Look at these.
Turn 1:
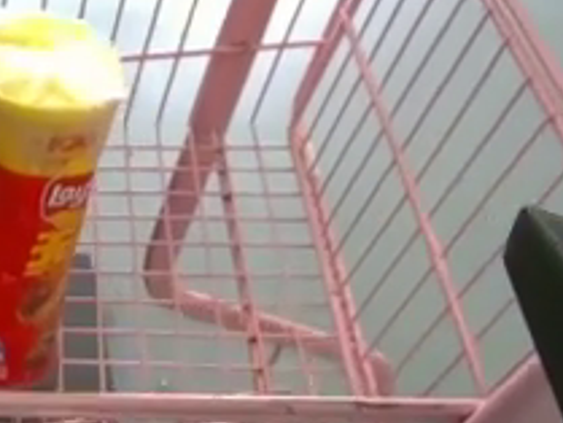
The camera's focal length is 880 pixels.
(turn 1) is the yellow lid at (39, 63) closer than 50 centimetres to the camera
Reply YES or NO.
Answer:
YES.
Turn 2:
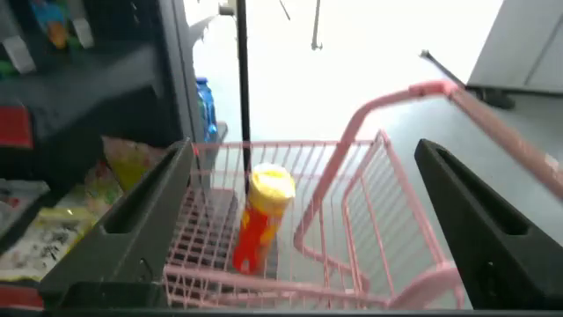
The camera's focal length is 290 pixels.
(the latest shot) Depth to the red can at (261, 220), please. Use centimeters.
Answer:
The camera depth at the red can at (261, 220) is 43.2 centimetres.
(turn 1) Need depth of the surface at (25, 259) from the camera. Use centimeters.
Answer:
Measured from the camera, the surface at (25, 259) is 39.6 centimetres away.
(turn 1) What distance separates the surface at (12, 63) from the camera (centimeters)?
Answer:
Looking through the camera, the surface at (12, 63) is about 34.6 centimetres away.
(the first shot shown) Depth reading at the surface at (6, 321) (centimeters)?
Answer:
The depth of the surface at (6, 321) is 42.5 centimetres.
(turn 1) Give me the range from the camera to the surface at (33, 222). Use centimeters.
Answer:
The camera depth at the surface at (33, 222) is 38.0 centimetres.
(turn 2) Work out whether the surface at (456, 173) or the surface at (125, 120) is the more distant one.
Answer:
Between the surface at (456, 173) and the surface at (125, 120), the object deeper in the scene is the surface at (125, 120).
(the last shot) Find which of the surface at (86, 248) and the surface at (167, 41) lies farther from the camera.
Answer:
Of the surface at (86, 248) and the surface at (167, 41), the one sitting further away is the surface at (167, 41).
